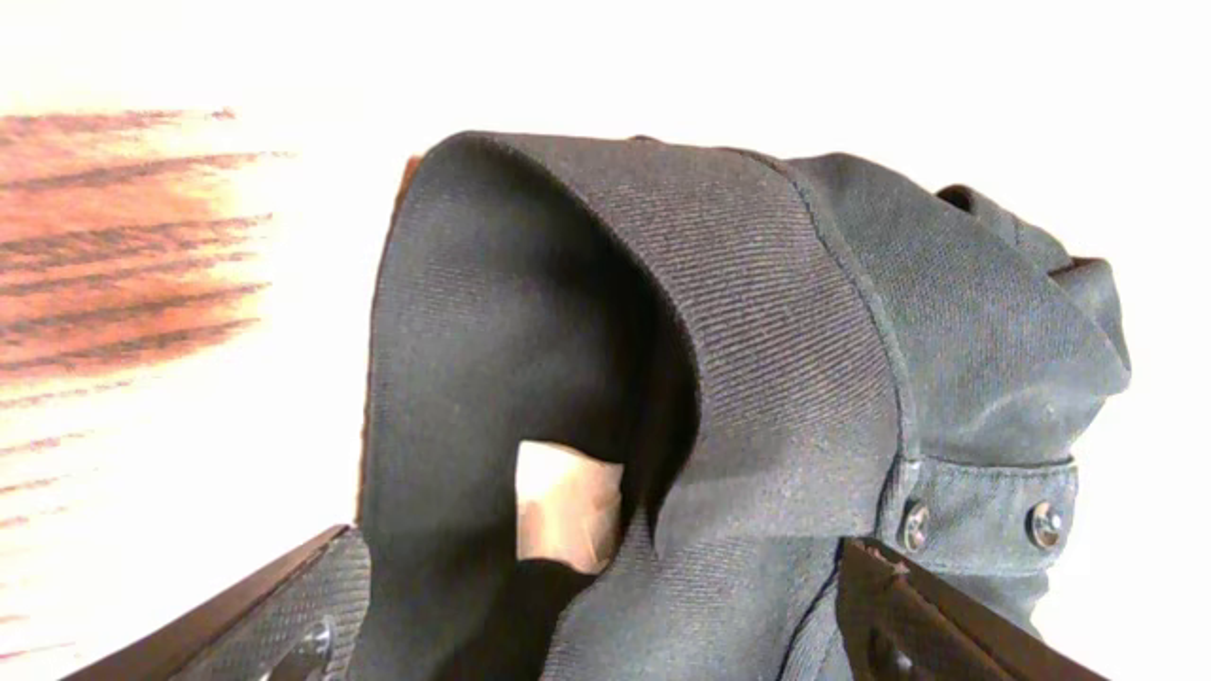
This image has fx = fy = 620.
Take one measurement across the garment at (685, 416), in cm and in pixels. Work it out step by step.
Real size ≈ 17.8 cm
Edges: (369, 403), (1080, 434)
Size in the image = √((1080 - 369)² + (434 - 403)²) = 712 px
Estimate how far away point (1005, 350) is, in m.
0.137
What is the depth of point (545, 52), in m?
0.140
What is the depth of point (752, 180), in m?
0.119
